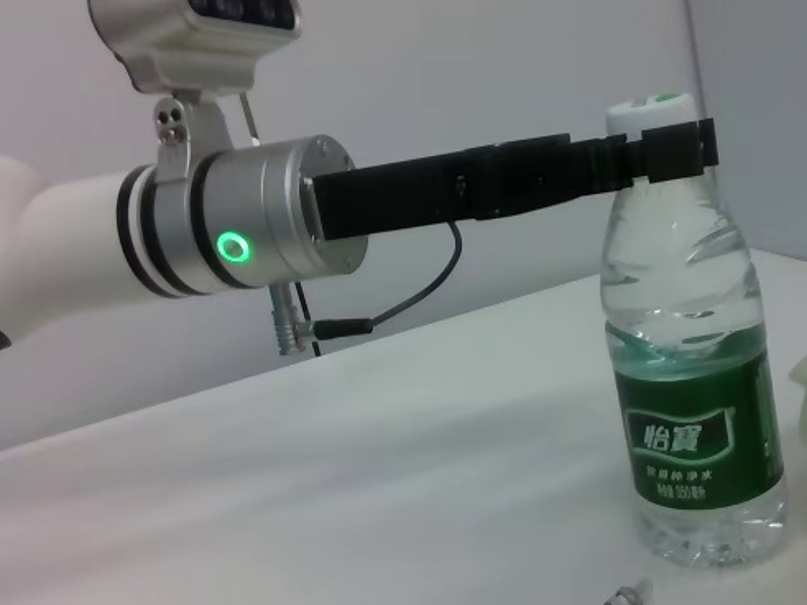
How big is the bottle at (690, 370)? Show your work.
True size ≈ 14.6 cm
Opposite edges: (665, 180), (717, 565)
Apparent size = sqrt((717 - 665)^2 + (565 - 180)^2) = 388 px
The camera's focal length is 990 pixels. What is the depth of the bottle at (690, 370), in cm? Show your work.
Depth = focal length * true size / apparent size = 990 * 14.6 / 388 = 37.3 cm
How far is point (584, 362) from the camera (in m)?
0.635
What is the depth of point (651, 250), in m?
0.355
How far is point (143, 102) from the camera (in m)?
0.699
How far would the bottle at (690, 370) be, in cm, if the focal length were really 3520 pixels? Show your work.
Depth = focal length * true size / apparent size = 3520 * 14.6 / 388 = 132.5 cm
